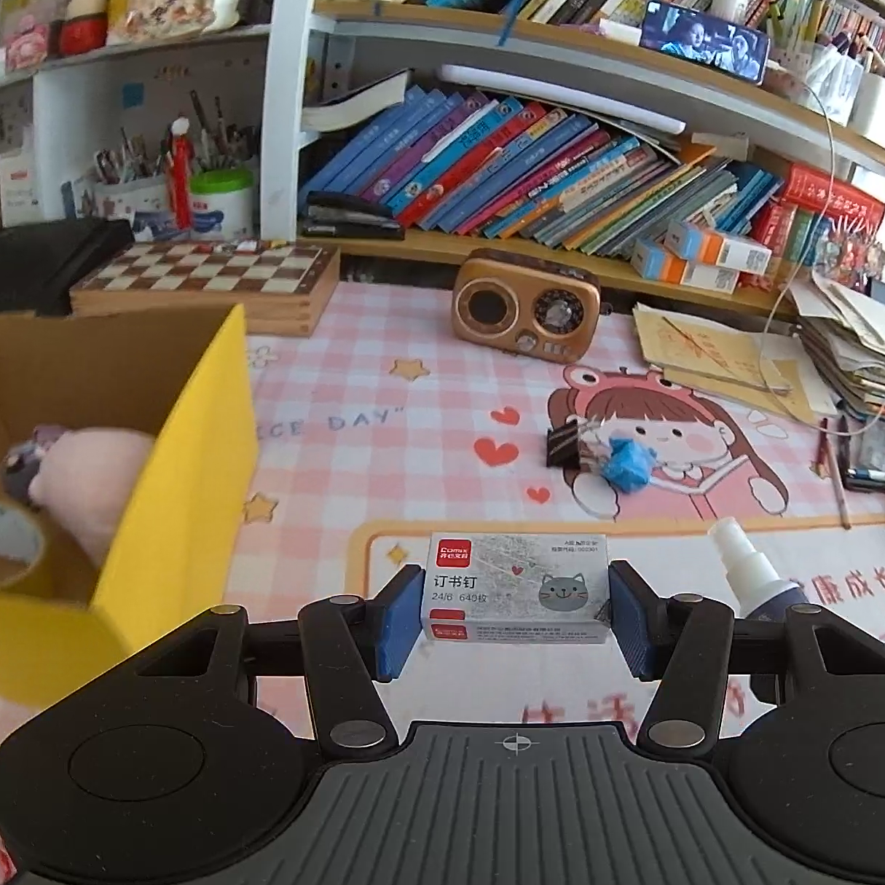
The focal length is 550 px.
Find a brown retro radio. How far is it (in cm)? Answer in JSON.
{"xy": [532, 307], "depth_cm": 49.3}
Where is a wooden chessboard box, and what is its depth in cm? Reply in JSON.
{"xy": [285, 287], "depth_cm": 46.1}
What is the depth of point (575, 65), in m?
0.56
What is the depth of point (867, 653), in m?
0.07
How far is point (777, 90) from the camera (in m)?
0.51
